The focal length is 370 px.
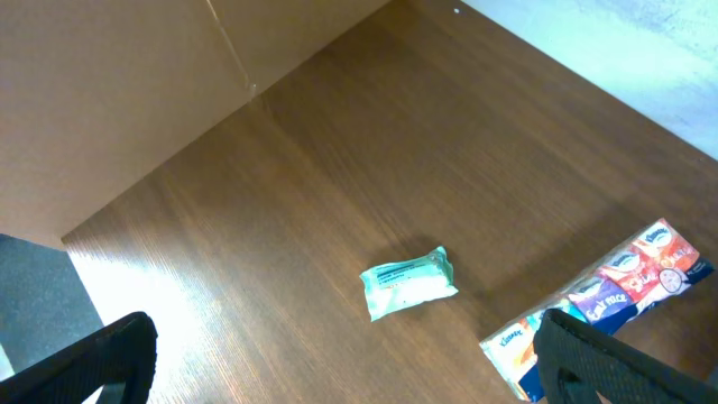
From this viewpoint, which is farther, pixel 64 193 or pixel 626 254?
pixel 64 193

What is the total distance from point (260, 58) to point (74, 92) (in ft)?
0.872

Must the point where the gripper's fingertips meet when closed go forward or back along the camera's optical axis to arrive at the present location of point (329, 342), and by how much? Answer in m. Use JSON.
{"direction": "forward", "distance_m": 0.377}

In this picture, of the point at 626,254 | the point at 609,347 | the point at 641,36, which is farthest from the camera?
the point at 641,36

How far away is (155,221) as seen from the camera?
571 millimetres

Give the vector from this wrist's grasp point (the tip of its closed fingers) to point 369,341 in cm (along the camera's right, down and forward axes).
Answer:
(1.4, 14.4, 37.3)

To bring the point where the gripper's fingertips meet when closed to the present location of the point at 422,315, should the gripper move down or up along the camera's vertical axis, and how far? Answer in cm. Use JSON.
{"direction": "down", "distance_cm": 11.3}

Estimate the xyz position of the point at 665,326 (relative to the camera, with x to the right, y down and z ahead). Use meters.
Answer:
(0.373, 0.150, 0.440)

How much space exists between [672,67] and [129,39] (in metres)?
0.706

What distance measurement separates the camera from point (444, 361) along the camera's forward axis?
45.0cm

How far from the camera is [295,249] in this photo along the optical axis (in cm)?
52.8

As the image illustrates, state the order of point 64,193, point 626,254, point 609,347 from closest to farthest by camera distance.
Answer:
point 609,347 → point 626,254 → point 64,193

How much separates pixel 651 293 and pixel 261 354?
468mm

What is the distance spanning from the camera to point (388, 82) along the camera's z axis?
63.1 centimetres

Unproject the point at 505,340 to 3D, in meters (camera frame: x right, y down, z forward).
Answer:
(0.162, 0.153, 0.403)

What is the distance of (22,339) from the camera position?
1383 mm

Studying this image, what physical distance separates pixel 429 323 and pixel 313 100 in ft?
1.341

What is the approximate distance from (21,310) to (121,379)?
6.241 ft

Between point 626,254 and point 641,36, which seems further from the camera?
point 641,36

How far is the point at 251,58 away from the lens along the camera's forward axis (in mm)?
591

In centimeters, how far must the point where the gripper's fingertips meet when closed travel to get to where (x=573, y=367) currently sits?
5.0

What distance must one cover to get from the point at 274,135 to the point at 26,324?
4.977ft

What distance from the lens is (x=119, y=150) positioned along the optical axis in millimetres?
544

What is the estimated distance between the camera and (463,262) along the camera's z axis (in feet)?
1.626

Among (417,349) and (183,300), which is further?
(183,300)

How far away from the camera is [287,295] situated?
0.502 m

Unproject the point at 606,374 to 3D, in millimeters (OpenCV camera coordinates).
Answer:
(47, 32, 68)
